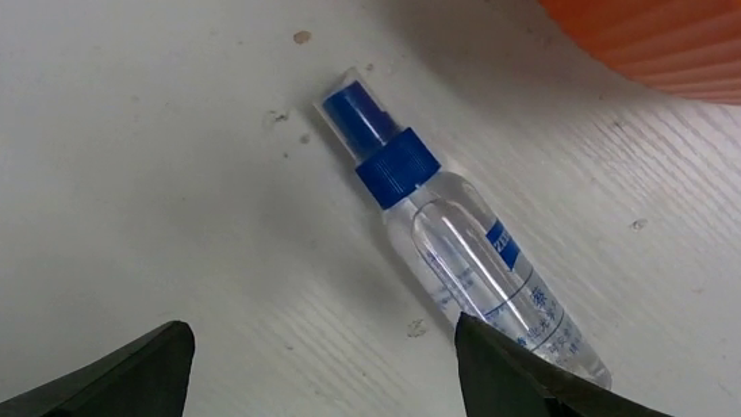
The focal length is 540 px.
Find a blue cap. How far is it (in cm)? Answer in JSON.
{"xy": [398, 163], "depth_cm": 16.1}
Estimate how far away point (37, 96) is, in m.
0.19
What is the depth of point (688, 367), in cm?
19.1
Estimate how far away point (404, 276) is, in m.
0.19
